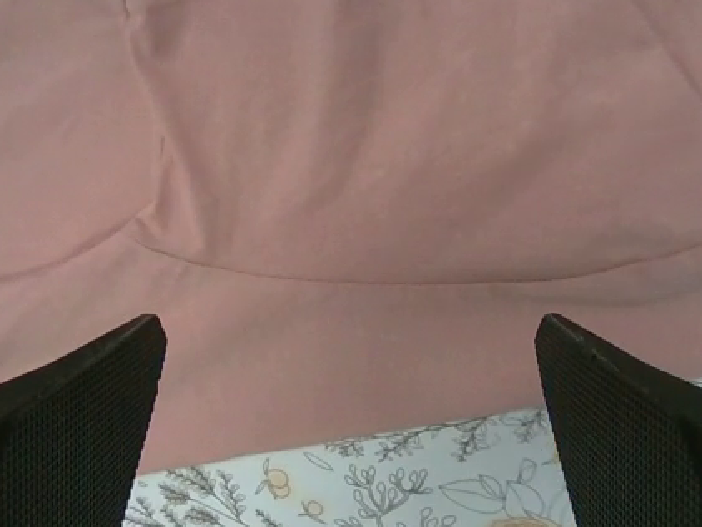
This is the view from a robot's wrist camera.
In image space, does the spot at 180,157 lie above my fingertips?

Yes

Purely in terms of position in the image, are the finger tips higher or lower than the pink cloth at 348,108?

Lower

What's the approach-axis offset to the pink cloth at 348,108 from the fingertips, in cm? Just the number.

11.3

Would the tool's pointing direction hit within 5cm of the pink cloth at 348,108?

Yes

